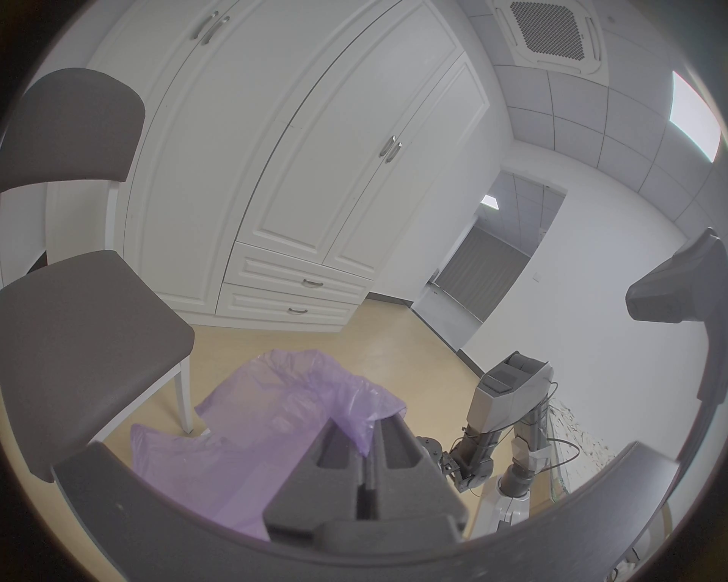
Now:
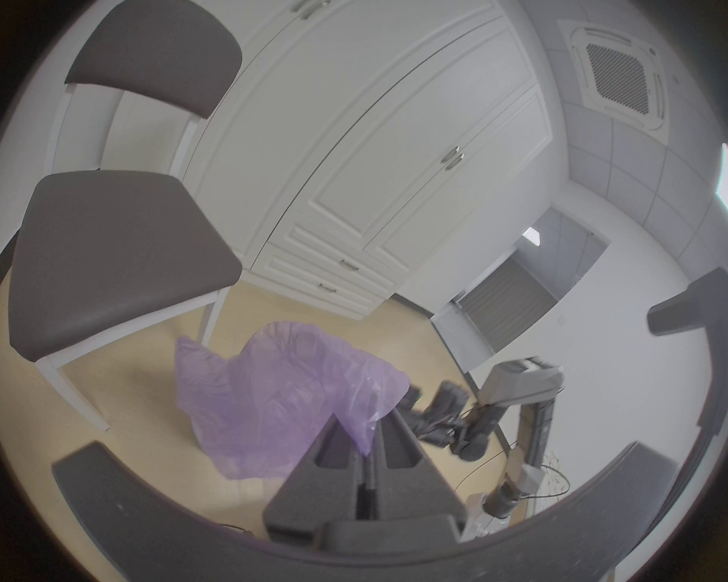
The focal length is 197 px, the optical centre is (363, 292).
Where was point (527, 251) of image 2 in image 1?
[489, 217]
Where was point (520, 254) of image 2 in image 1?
[482, 221]
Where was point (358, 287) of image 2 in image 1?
[328, 300]
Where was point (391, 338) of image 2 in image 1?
[376, 338]
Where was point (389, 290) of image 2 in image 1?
[361, 295]
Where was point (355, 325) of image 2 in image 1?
[336, 337]
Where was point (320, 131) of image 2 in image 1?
[245, 157]
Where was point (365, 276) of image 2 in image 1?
[332, 288]
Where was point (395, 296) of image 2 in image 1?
[369, 295]
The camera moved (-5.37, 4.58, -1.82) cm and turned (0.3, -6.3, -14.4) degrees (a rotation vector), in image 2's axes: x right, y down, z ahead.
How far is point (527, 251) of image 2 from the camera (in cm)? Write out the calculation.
Same point in image 1: (489, 217)
Lens distortion: too large to triangulate
Depth by eye ~ 456.4 cm
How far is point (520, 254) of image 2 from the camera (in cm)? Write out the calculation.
Same point in image 1: (482, 221)
Lens distortion: too large to triangulate
Depth by eye ~ 510.1 cm
